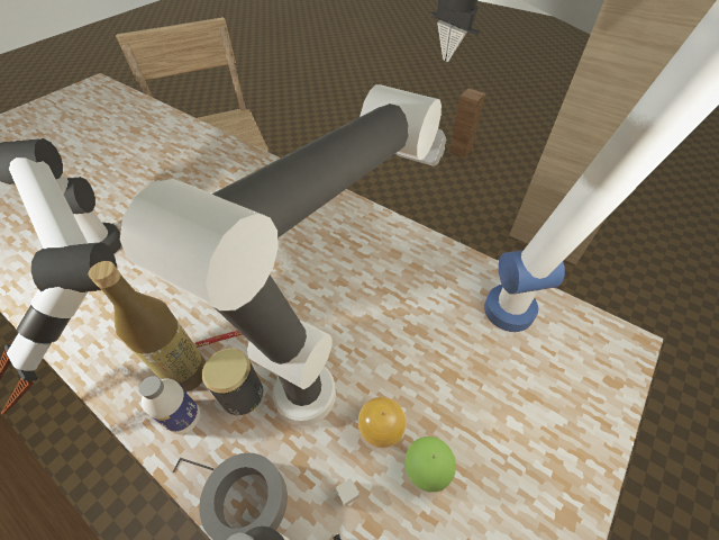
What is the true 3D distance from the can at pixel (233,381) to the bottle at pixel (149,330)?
141 mm
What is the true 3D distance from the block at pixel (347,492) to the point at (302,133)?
2396 mm
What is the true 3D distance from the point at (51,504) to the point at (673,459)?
1970 mm
